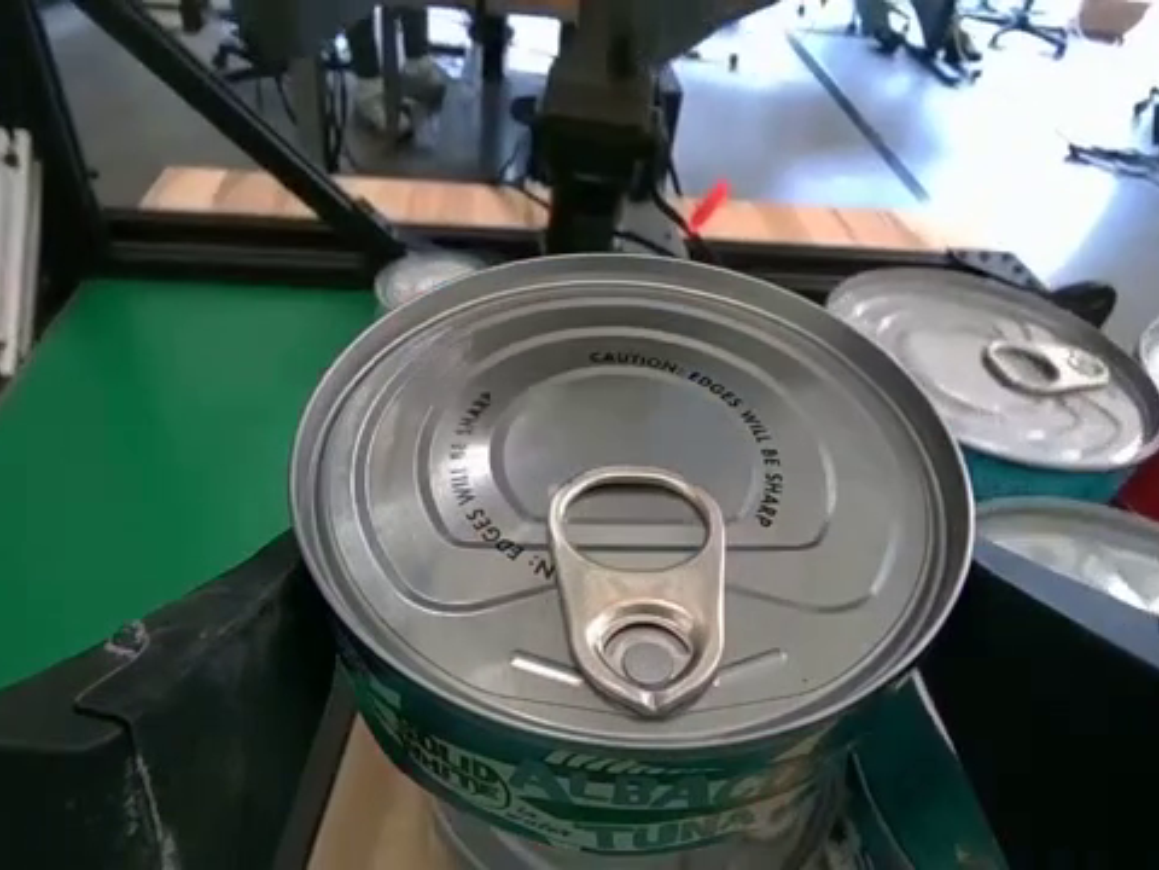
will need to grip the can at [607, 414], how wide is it 7.4 cm
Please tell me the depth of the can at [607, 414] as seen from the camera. 10.5 cm
